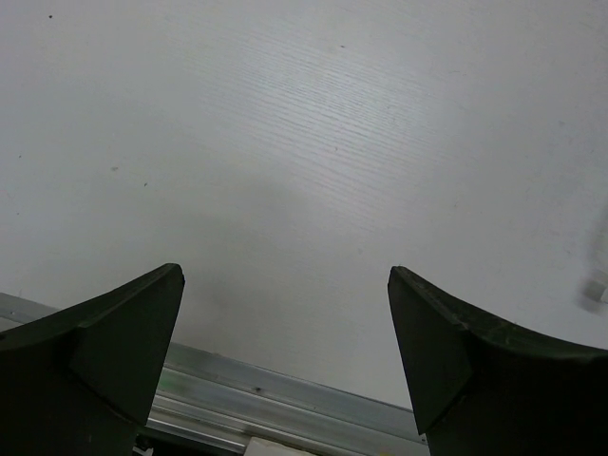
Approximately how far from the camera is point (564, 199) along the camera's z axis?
1.135 feet

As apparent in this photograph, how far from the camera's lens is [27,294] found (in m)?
0.32

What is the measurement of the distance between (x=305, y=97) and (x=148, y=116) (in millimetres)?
132

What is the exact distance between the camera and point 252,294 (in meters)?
0.33

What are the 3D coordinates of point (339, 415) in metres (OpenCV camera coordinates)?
(0.042, 0.179, 0.361)

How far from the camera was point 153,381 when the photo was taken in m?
0.12

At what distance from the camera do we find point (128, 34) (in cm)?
30.0

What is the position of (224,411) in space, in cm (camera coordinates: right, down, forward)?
(-7.1, 17.6, 36.2)

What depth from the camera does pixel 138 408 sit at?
11.2cm

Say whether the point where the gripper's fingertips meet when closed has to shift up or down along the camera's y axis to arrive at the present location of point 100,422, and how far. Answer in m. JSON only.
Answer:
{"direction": "down", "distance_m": 0.030}

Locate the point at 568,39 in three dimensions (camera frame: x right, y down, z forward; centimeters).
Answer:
(24.0, -17.0, 32.6)

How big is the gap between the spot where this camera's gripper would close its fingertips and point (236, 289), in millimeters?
192

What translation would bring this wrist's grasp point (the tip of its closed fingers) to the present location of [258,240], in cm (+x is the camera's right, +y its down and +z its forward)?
(-2.8, -0.9, 17.9)

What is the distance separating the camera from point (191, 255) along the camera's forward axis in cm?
32.6

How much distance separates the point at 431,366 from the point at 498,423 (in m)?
0.03

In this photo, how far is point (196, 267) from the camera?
1.073ft

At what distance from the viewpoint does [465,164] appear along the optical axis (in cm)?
33.5

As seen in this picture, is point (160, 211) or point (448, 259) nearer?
point (160, 211)

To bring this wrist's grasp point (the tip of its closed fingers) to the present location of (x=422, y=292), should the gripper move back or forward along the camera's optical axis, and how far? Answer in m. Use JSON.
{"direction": "back", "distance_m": 0.037}

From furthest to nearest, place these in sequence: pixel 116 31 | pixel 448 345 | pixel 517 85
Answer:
pixel 517 85
pixel 116 31
pixel 448 345

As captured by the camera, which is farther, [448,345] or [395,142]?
[395,142]

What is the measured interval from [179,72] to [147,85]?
2.8cm

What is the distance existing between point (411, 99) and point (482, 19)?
90 mm

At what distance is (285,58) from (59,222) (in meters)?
0.24

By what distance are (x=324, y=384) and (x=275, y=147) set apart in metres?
0.22

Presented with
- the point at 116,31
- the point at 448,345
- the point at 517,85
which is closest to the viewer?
the point at 448,345

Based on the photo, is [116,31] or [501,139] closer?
[116,31]
